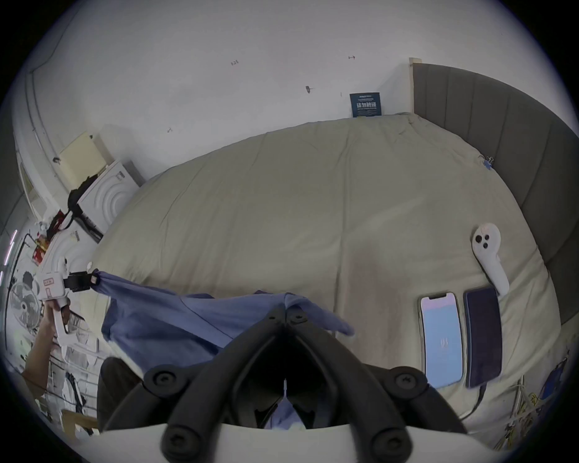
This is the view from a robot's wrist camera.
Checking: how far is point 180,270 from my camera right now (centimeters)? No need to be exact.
approx. 37 cm

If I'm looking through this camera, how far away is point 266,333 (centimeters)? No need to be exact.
approx. 8 cm

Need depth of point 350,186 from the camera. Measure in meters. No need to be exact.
approx. 0.40 m

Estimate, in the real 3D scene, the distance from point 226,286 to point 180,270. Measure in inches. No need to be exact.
approx. 6 in

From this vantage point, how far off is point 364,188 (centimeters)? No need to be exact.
approx. 38 cm

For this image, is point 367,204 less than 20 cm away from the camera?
no

